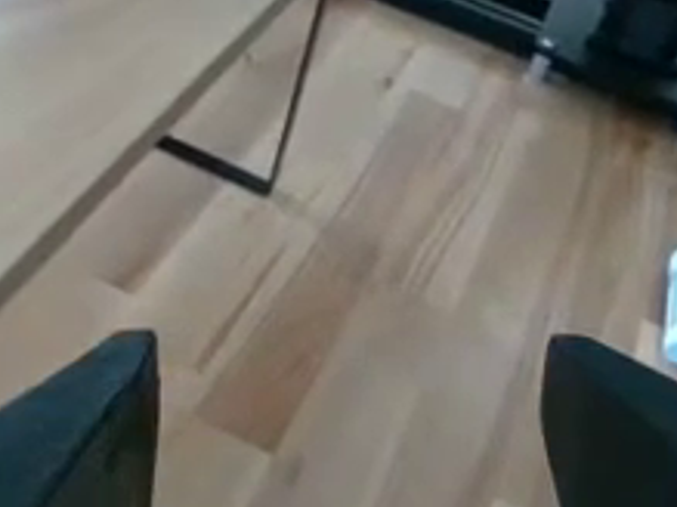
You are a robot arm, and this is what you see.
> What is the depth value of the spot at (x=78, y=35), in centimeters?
33.7
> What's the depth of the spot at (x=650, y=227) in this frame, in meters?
0.583
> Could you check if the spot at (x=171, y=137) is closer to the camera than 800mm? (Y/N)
Y
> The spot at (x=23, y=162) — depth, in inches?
11.3
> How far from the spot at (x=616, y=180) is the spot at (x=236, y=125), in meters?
0.230
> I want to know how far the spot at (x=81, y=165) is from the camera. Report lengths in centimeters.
29.2
